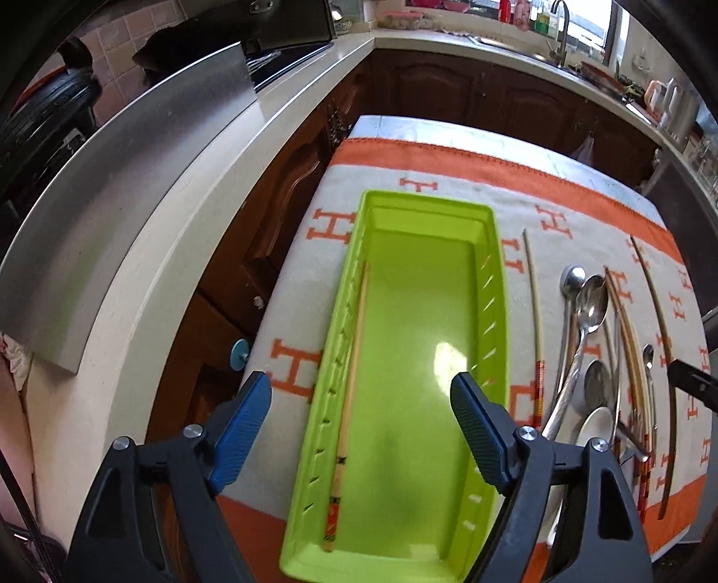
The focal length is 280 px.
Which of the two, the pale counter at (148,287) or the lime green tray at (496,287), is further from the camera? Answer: The lime green tray is deeper.
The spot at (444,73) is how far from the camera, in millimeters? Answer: I'd estimate 570 mm.
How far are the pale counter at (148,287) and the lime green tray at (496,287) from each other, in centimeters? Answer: I'd say 24.0 cm.
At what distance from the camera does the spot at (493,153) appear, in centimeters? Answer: Estimated at 33.5 cm.
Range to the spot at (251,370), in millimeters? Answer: Somewhere near 210 mm.
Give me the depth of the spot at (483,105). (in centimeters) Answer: Roughly 62.3 cm.
